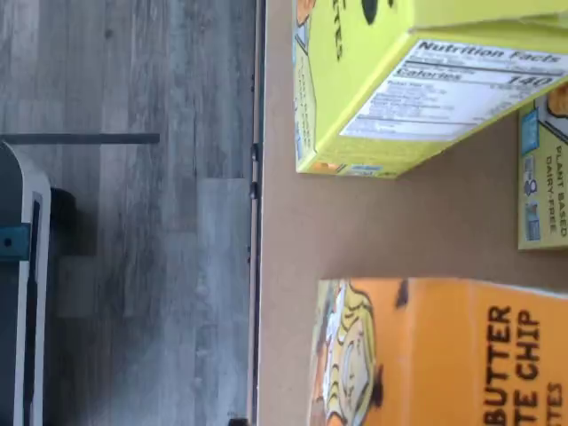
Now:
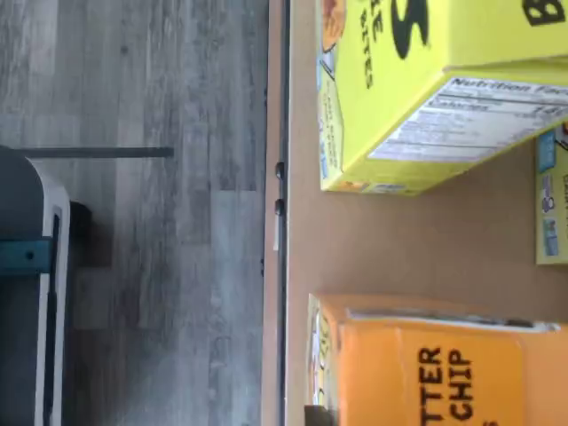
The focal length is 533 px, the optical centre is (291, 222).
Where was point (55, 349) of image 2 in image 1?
[36, 337]
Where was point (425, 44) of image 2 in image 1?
[391, 6]
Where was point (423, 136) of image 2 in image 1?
[395, 110]
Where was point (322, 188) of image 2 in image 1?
[297, 170]
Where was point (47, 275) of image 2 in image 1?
[26, 262]
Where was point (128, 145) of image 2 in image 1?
[112, 131]
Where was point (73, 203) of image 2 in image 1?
[55, 190]
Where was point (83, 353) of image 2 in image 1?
[68, 342]
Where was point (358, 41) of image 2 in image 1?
[329, 10]
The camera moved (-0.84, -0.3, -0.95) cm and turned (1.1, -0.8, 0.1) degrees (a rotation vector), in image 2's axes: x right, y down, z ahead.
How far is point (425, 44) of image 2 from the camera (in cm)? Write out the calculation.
Match in image 1: (391, 6)
Lens distortion: small
With the camera's turn undone = (391, 6) rotated by (-1.1, 0.8, -0.1) degrees = (398, 17)
Shift in x = 398 − 425 = -27 px
Pixels from centre = 398 − 291 = 107 px
Depth = (focal length × move right − pixels from centre × move ahead) / shift = (533 × (-0.84) − 107 × (-0.95)) / (-27) = (-447.72 − (-101.65)) / (-27) = -346.07 / (-27) = 12.8 cm
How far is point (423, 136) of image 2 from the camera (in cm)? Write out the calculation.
Match in image 1: (395, 110)
Lens distortion: small
With the camera's turn undone = (395, 110) rotated by (-1.1, 0.8, -0.1) degrees = (402, 120)
Shift in x = 402 − 423 = -21 px
Pixels from centre = 402 − 291 = 111 px
Depth = (focal length × move right − pixels from centre × move ahead) / shift = (533 × (-0.84) − 111 × (-0.95)) / (-21) = (-447.72 − (-105.45)) / (-21) = -342.27 / (-21) = 16.3 cm
